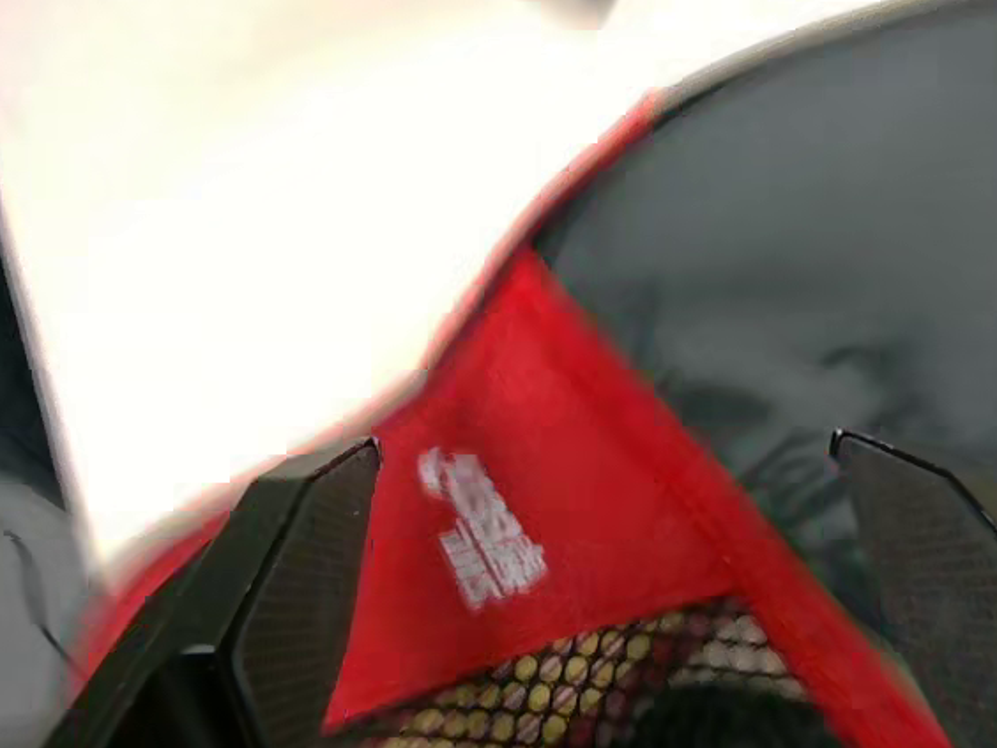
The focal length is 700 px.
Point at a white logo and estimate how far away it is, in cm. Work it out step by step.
Pixel: (495, 561)
Edge pixels: (453, 455), (512, 595)
Span in the image = sqrt((512 - 453)**2 + (595 - 455)**2) = 152 px
Real span ~ 3.1 cm
Depth = focal length * real span / span in the image = 700 * 3.1 / 152 = 14.3 cm
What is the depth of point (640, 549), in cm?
12.9
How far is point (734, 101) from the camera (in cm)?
17.4
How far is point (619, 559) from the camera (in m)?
0.13
